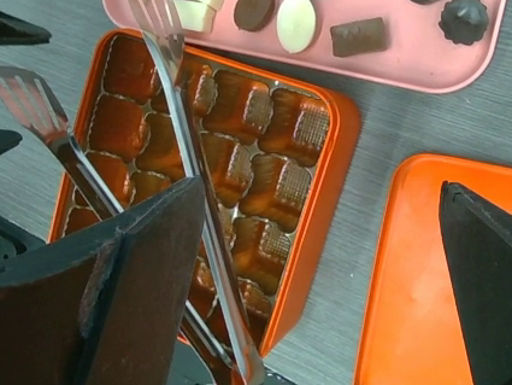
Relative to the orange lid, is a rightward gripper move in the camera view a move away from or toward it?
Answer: toward
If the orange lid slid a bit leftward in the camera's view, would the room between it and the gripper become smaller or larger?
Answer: smaller
